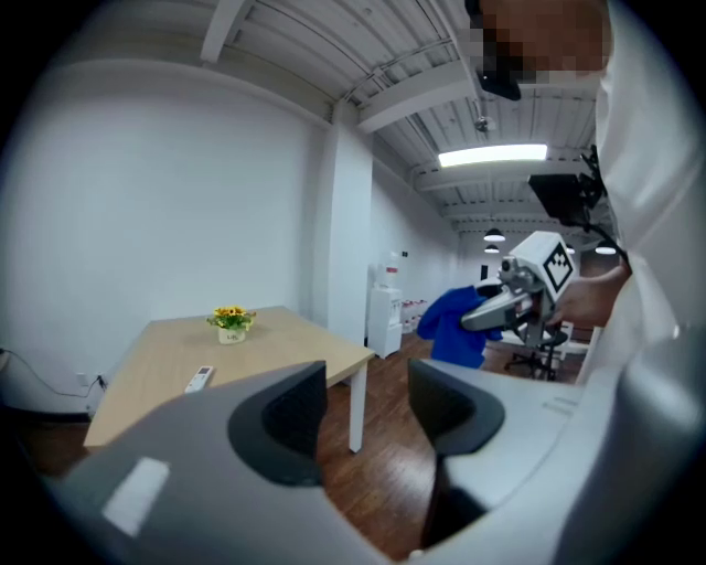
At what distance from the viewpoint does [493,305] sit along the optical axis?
17.4cm

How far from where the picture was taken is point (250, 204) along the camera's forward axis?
1.017 meters

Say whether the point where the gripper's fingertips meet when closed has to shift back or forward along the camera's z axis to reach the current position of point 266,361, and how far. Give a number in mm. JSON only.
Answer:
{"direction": "forward", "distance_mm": 415}

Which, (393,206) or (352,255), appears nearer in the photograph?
(352,255)

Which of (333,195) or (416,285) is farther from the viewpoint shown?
(416,285)

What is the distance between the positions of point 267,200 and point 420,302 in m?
2.625

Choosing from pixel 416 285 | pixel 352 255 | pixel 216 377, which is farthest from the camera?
pixel 416 285

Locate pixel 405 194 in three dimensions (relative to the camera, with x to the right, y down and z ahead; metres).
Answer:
(0.805, -1.363, 2.404)

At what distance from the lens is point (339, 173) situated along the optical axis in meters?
1.250

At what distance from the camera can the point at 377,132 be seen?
167.4 cm

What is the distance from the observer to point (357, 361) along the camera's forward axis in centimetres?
57.1

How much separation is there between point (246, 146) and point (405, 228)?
224.8 cm

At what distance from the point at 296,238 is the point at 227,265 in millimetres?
560

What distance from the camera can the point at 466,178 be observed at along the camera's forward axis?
2.001 meters

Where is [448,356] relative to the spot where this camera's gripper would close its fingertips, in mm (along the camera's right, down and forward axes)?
(110, 42, 72)

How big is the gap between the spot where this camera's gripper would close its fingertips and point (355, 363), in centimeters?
51.1

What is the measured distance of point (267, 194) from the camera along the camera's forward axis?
1.084m

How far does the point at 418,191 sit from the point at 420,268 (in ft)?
4.544

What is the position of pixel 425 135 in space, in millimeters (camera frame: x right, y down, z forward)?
(853, -1758, 1534)

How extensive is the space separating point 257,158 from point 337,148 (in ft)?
2.155

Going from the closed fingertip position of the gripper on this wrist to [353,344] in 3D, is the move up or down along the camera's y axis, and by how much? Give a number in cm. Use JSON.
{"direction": "down", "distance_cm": 22.9}

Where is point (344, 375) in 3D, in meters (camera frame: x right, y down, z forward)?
(-0.033, 0.324, 0.519)

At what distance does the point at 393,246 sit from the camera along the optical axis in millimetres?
2292

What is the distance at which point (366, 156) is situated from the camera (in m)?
1.437

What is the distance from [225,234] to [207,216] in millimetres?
167

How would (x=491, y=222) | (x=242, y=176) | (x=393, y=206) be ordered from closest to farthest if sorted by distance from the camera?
1. (x=242, y=176)
2. (x=393, y=206)
3. (x=491, y=222)
